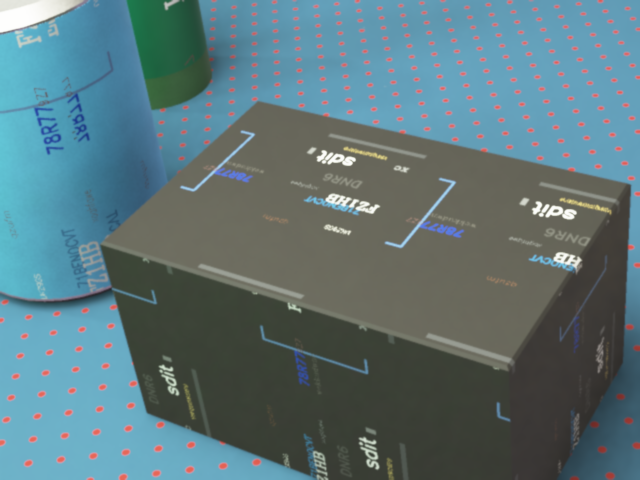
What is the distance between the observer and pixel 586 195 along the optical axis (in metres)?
0.334

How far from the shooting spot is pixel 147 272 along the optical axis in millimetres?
338

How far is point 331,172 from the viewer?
1.168 feet

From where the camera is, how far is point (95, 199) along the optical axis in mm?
408

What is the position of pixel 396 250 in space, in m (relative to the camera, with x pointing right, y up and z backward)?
(0.020, -0.003, -0.324)

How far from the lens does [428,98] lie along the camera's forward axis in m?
0.511

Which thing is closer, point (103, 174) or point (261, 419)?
point (261, 419)

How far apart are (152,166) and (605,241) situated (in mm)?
167

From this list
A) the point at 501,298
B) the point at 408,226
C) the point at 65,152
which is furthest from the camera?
the point at 65,152

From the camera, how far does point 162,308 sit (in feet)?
1.130

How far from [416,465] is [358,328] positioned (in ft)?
0.148

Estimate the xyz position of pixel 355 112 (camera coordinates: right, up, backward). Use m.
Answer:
(0.014, 0.052, -0.509)

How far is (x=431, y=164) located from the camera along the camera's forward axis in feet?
1.160

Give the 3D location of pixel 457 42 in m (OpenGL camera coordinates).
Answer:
(0.060, 0.086, -0.545)

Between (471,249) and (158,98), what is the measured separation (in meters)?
0.239

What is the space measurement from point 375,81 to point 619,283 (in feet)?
0.664

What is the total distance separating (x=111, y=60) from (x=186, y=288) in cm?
9.6

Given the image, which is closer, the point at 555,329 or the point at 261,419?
the point at 555,329

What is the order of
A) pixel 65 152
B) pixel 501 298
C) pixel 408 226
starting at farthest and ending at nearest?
pixel 65 152 > pixel 408 226 > pixel 501 298

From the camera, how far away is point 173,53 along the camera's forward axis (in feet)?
1.694

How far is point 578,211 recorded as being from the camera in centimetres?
32.9

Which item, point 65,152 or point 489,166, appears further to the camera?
point 65,152

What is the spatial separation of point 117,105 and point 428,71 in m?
0.172
